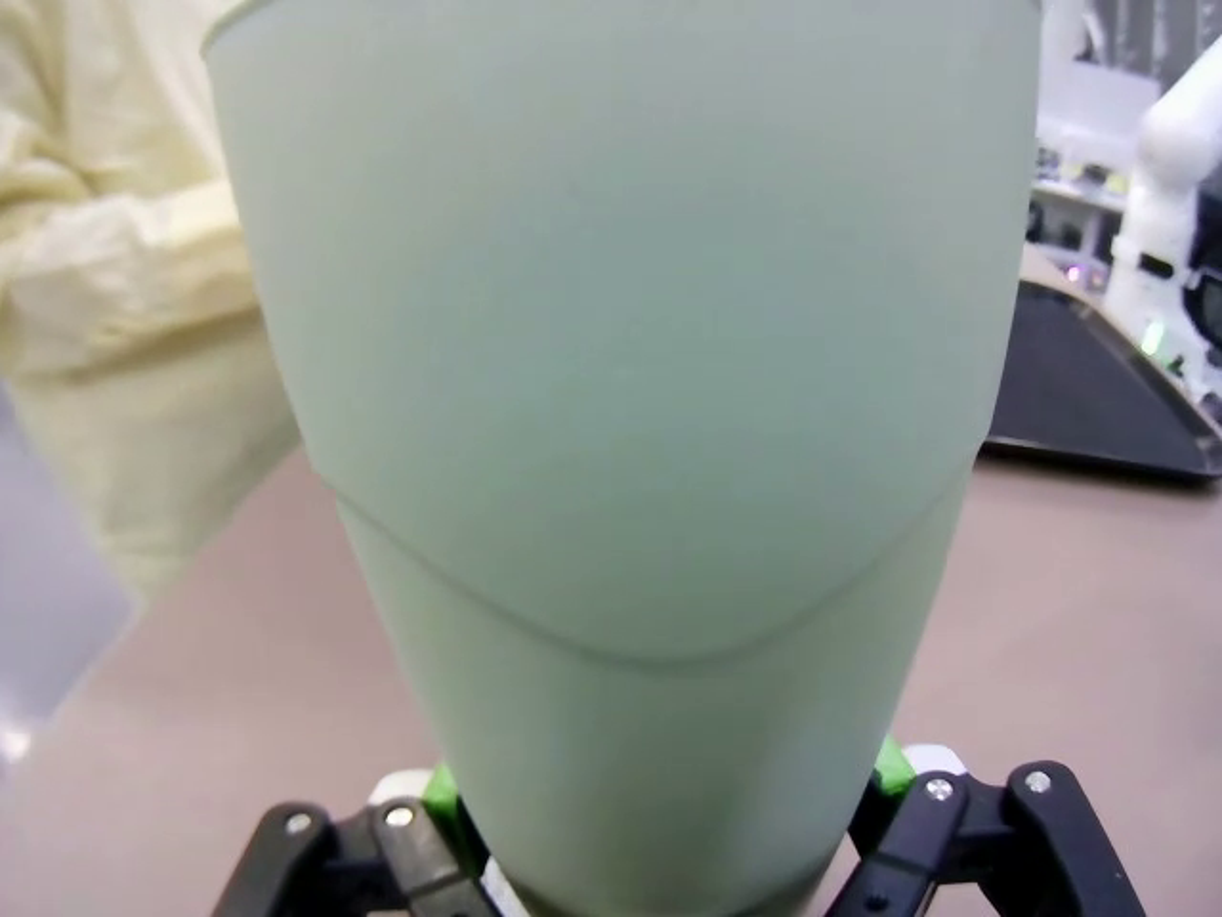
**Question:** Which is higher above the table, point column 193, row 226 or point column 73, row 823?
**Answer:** Point column 193, row 226.

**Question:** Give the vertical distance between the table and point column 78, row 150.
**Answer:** 16.7 centimeters.

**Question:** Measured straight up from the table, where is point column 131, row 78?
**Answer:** 20.8 centimeters.

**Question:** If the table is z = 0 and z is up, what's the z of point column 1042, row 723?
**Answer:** 0.0 centimeters.

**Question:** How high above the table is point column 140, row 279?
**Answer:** 7.5 centimeters.

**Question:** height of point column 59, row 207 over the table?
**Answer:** 13.2 centimeters.

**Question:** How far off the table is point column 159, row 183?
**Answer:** 12.6 centimeters.

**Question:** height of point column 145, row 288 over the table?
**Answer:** 6.8 centimeters.

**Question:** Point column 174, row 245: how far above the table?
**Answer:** 9.1 centimeters.

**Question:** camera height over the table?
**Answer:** 17.5 centimeters.

